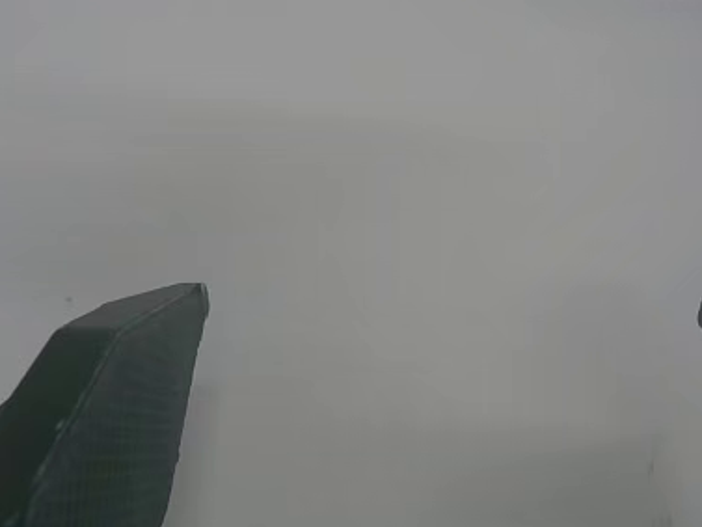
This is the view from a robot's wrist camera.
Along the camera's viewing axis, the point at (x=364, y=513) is 100 mm out.
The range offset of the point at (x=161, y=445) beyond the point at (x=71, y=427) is 21 mm.
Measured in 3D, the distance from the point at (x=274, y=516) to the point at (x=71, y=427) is 41 mm.
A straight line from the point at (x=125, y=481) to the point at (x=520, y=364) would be 62 mm long.
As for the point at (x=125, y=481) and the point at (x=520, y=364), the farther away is the point at (x=520, y=364).
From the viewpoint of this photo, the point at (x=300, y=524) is 97 mm away.
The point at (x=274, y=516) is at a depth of 97 mm.
